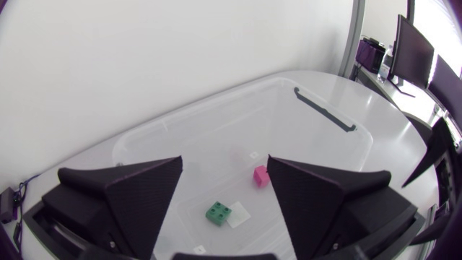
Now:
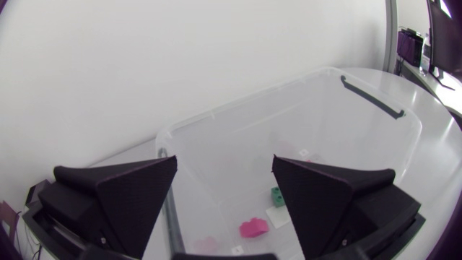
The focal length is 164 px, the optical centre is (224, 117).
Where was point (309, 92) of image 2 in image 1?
[261, 102]
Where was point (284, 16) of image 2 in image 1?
[245, 18]
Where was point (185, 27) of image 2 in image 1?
[142, 24]
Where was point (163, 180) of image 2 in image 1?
on the gripper
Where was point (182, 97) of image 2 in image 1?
[135, 97]
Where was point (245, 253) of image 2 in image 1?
[207, 253]
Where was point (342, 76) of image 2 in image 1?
[296, 88]
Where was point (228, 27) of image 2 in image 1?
[186, 26]
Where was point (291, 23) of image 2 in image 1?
[250, 26]
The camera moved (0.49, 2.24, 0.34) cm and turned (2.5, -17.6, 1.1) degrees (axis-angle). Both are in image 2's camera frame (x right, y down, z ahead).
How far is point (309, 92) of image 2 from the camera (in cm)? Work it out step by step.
Same point in image 1: (261, 102)
Lens distortion: too large to triangulate
Estimated depth ~ 22.7 cm
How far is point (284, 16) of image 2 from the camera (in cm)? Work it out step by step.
Same point in image 1: (245, 18)
Lens distortion: too large to triangulate
Estimated depth ~ 42.9 cm
